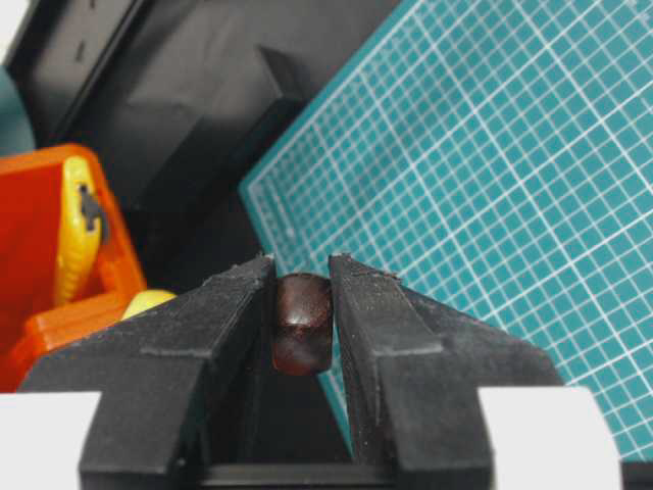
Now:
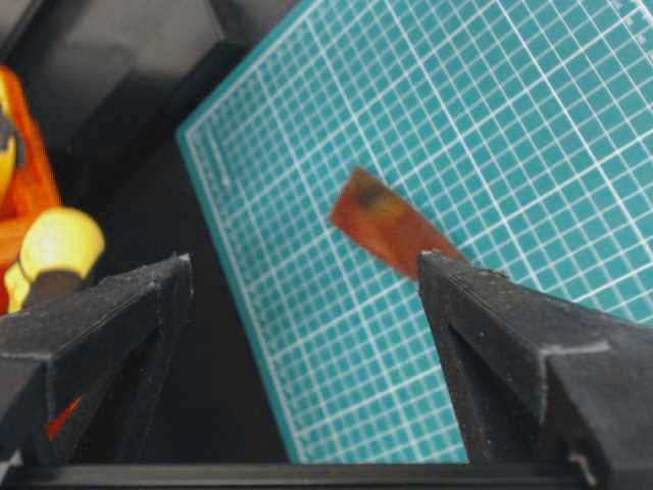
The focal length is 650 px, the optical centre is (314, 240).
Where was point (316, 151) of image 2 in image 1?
[377, 200]
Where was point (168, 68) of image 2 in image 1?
[229, 127]
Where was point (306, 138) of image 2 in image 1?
[366, 187]
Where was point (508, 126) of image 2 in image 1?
[569, 169]
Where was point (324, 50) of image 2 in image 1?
[379, 102]
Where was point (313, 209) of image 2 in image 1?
[378, 257]
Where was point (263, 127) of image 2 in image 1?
[323, 178]
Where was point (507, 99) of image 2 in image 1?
[566, 143]
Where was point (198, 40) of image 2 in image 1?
[256, 99]
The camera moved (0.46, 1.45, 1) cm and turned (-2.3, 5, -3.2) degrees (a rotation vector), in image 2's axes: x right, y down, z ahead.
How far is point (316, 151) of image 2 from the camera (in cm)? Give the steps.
In image 1: (377, 200)
Lens distortion: small
Corrected for the turn = (377, 200) rotated by (2.3, -5, 3.2) degrees = (323, 176)
Disparity in y = 176 - 151 = 25 px
Pixels from centre = 176 - 240 = -64 px
Depth = (focal length · move down - pixels from centre · move ahead) / disparity = (650 · 1.45 - (-64) · 1) / 25 = (942.5 - (-64)) / 25 = 1006.5 / 25 = 40.3 cm
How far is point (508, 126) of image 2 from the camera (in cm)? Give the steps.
In image 1: (569, 169)
Lens distortion: small
Corrected for the turn = (569, 169) rotated by (2.3, -5, 3.2) degrees = (511, 157)
Disparity in y = 157 - 126 = 31 px
Pixels from centre = 157 - 240 = -83 px
Depth = (focal length · move down - pixels from centre · move ahead) / disparity = (650 · 1.45 - (-83) · 1) / 31 = (942.5 - (-83)) / 31 = 1025.5 / 31 = 33.1 cm
